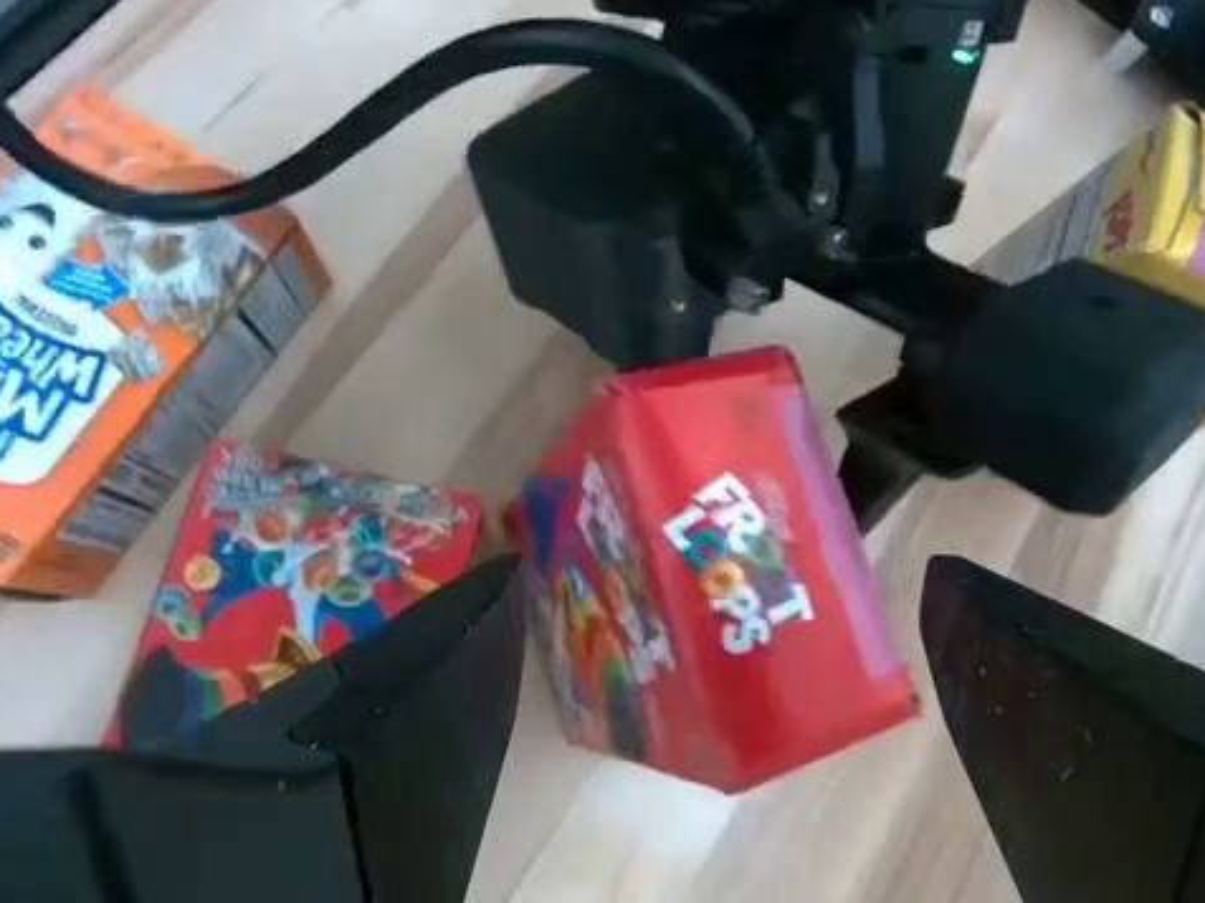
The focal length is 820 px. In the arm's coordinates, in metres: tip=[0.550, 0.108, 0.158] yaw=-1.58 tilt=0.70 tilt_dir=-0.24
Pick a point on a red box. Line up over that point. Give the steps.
Red box: at (707, 608)
Going straight down, the gripper lands at: (711, 603)
Error right in the image ≈ 0.000 m
Error up in the image ≈ 0.000 m
Image right, in the arm's axes = (cos(yaw), sin(yaw)) = (cos(-1.58), sin(-1.58)) = (-0.009, -1.000)
Image up, in the arm's axes = (-sin(yaw), cos(yaw)) = (1.000, -0.009)
Move = error right × image right + error up × image up = 0.000 × (-0.009, -1.000) + 0.000 × (1.000, -0.009) = (0.000, 0.000) m
Target = tip + move = (0.550, 0.108) + (0.000, 0.000) = (0.550, 0.108) m
Length of the move = √(0.000² + 0.000²) = 0.000 m
Lined up before the move (within 0.02 m)? 0.000 < 0.02, so yes
